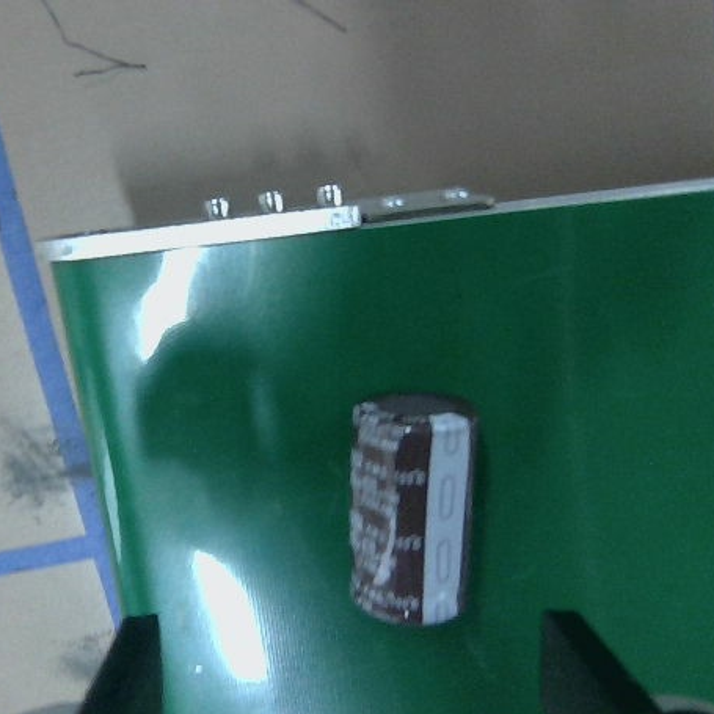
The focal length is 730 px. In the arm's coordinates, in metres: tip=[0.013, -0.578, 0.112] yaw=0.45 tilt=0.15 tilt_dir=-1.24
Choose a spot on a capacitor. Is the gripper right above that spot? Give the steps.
Capacitor: at (411, 510)
Where the gripper would land: (337, 545)
Offset right in the picture ≈ 0.018 m
Offset up in the picture ≈ 0.017 m
Picture right, in the arm's axes = (cos(yaw), sin(yaw)) = (cos(0.45), sin(0.45)) = (0.900, 0.435)
Picture up, in the arm's axes = (-sin(yaw), cos(yaw)) = (-0.435, 0.900)
Move = offset right * picture right + offset up * picture up = 0.018 * (0.900, 0.435) + 0.017 * (-0.435, 0.900) = (0.009, 0.023) m
New position = tip + move = (0.013, -0.578) + (0.009, 0.023) = (0.022, -0.555) m
Length of the move = sqrt(0.009^2 + 0.023^2) = 0.025 m
Lined up (within 0.02 m)? 0.025 >= 0.02, so no
